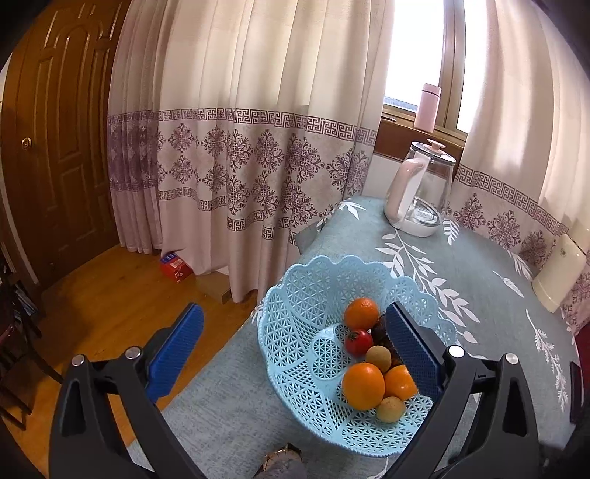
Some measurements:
[request] How much deeper does the surface at (101, 251) sit in the image than the surface at (325, 364) (centimetres)? Return JSON.
[reply] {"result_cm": 102.5}
[request] What's the distance from my viewpoint to the surface at (154, 74) (centimetres)? Return JSON.
[reply] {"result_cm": 77.4}
[request] Estimate the camera's range to the surface at (225, 250). (in centimetres) Return JSON.
[reply] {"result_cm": 111.1}
